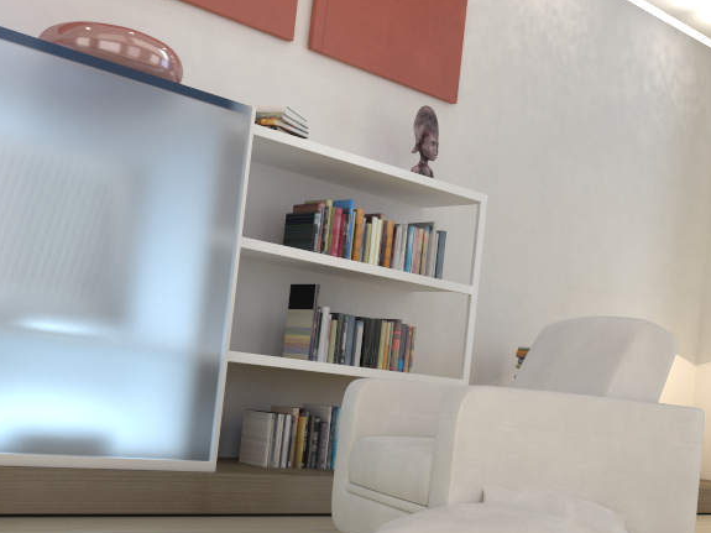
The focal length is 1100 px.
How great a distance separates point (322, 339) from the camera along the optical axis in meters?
4.83

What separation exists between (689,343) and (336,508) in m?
4.48

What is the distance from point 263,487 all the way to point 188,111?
4.73 ft

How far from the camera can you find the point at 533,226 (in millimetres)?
6403

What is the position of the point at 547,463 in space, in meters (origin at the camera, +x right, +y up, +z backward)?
(0.55, -0.56, -3.08)

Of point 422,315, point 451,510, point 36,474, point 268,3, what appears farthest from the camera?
point 422,315

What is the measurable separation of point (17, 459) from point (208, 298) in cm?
90

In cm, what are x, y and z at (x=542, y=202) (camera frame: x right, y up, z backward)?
(110, 38, -646)

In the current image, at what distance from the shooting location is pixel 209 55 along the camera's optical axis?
16.3 ft

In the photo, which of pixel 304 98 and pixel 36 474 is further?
pixel 304 98

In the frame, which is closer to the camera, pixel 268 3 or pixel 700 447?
pixel 700 447

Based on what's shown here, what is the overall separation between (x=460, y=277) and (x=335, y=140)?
43.6 inches

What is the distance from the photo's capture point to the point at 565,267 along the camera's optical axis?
21.7 feet

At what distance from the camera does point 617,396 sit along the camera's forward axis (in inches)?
132

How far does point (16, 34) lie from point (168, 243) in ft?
2.80

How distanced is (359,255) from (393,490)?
6.02ft

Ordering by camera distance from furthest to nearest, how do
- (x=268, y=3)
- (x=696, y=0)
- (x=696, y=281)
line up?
(x=696, y=281) > (x=696, y=0) > (x=268, y=3)

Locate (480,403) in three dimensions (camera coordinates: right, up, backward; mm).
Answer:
(347, -382, -3018)

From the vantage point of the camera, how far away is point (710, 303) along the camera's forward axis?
7553mm

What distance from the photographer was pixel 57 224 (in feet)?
12.3

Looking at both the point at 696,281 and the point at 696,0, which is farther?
the point at 696,281

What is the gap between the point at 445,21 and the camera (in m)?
5.89

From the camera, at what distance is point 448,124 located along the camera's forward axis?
5942 millimetres
